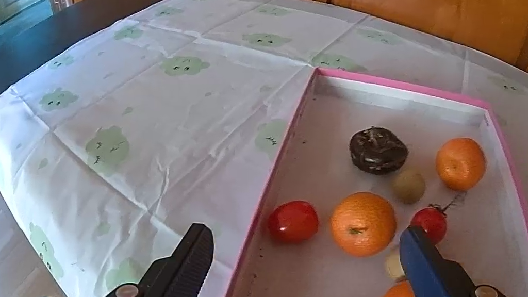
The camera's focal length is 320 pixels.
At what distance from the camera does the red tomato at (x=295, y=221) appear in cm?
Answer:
18.5 centimetres
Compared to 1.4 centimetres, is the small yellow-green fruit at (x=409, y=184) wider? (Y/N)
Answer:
Y
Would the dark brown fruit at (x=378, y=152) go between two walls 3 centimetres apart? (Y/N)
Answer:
N
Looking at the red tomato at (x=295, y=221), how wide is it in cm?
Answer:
3.0 centimetres
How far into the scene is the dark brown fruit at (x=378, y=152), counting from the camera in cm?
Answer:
23.2 centimetres
